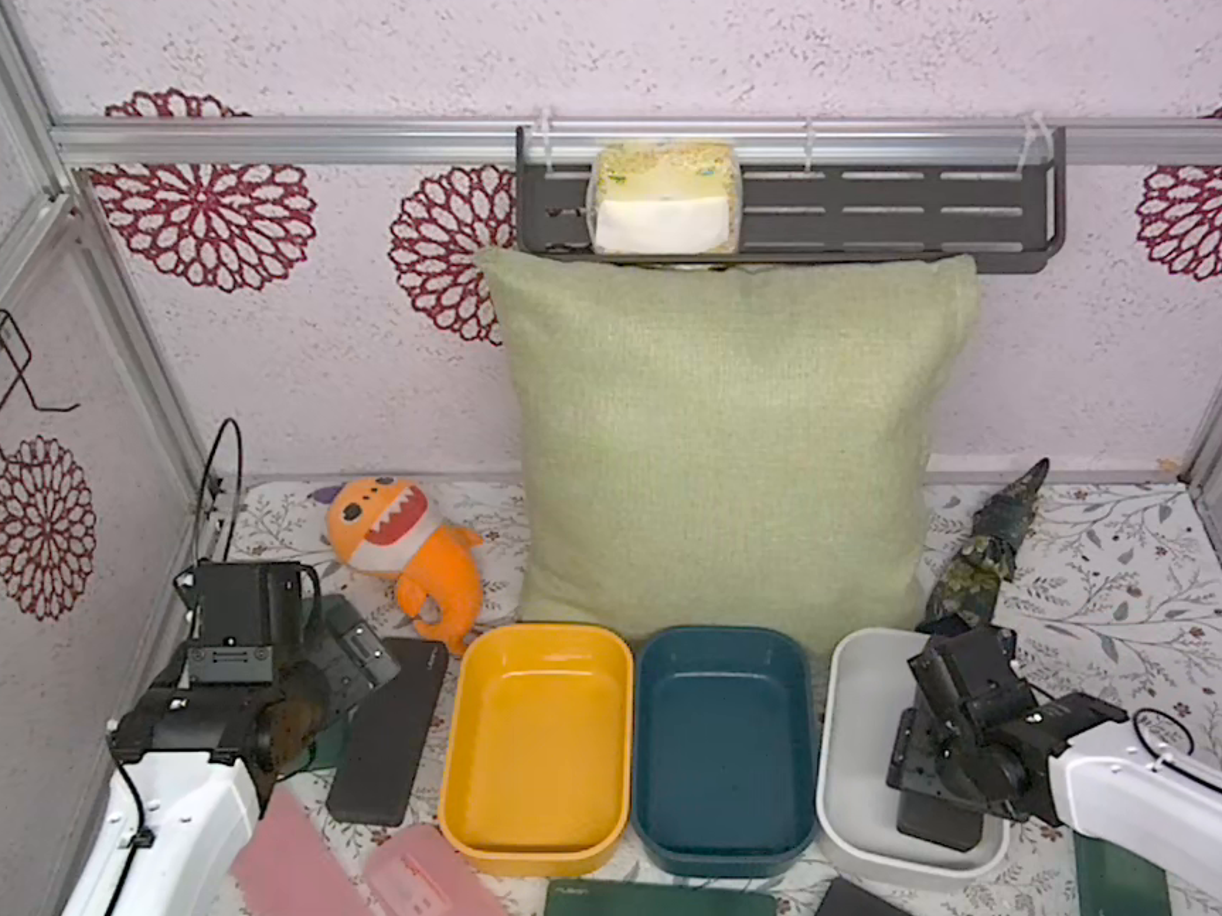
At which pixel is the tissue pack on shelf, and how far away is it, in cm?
(647, 200), 92.2 cm
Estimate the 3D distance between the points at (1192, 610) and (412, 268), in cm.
89.4
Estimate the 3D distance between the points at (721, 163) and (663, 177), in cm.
5.2
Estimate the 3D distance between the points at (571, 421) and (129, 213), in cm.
48.8
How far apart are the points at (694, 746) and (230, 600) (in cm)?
49.9
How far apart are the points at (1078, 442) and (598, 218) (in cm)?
67.1
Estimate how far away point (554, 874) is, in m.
0.929
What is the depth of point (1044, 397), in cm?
120.1
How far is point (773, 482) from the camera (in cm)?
92.3
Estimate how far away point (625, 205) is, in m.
0.926
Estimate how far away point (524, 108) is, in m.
0.937
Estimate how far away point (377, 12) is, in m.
0.873
